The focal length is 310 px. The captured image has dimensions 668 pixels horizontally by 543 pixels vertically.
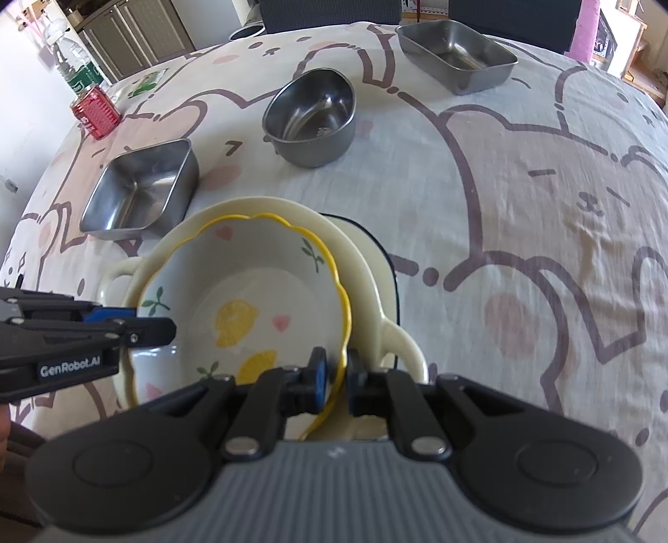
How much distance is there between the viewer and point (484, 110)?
0.286 meters

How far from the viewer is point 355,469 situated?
1.97 inches

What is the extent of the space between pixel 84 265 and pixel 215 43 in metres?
2.198

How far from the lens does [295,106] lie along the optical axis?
293 mm

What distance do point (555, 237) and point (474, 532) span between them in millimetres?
261

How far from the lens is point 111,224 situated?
295 mm

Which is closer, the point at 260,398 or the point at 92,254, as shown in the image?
the point at 260,398

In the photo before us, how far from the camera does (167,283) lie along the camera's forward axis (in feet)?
0.575

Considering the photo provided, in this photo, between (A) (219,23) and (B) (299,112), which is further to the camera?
(A) (219,23)

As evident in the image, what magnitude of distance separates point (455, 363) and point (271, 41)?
0.534 meters

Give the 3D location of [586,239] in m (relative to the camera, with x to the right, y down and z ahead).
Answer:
(0.225, -0.031, 0.213)

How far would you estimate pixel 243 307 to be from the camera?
0.181 meters

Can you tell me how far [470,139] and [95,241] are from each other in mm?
435

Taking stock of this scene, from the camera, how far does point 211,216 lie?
17.9 cm

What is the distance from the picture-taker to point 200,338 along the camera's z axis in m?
0.181

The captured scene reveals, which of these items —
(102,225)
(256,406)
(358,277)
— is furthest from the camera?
(102,225)

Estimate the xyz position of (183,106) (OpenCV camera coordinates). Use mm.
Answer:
(-218, -243, 376)

